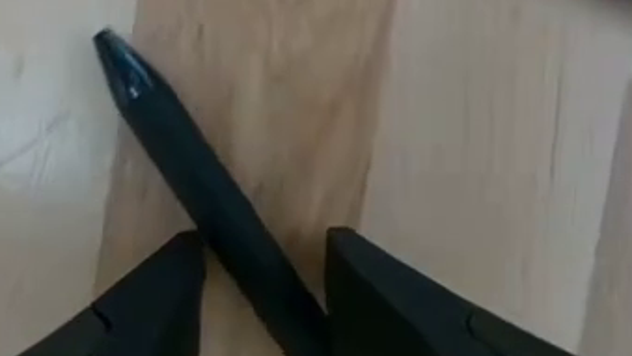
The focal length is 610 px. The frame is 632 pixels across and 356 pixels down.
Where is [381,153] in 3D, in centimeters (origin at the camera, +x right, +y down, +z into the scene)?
(0.9, -0.4, 9.4)

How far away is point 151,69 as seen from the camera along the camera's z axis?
8.7cm

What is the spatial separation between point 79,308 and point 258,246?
31mm

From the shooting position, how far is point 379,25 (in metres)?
0.093

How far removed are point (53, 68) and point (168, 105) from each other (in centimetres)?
2.0

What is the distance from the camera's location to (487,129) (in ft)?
0.316

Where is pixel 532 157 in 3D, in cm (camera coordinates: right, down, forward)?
(3.2, -0.3, 9.8)

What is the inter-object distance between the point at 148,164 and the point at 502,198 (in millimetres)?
54

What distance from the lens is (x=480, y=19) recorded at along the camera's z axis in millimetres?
95

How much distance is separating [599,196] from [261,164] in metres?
0.052

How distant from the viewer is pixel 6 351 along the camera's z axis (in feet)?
0.304

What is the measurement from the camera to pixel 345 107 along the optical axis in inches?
3.64

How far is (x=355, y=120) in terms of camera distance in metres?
0.093

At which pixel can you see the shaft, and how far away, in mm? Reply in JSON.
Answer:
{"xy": [254, 271], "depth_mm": 92}

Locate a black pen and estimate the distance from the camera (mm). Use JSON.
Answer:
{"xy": [189, 170], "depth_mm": 88}

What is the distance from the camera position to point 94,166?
0.296 feet
